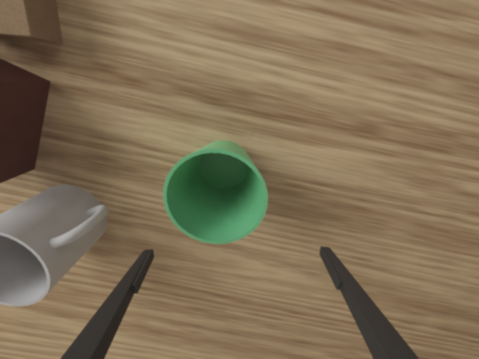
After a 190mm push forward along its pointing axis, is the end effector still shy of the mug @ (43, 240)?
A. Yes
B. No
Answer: B. No
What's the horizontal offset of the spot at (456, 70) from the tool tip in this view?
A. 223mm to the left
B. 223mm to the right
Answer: B. 223mm to the right
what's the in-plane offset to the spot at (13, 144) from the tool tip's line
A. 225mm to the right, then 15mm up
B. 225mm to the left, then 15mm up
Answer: B. 225mm to the left, then 15mm up
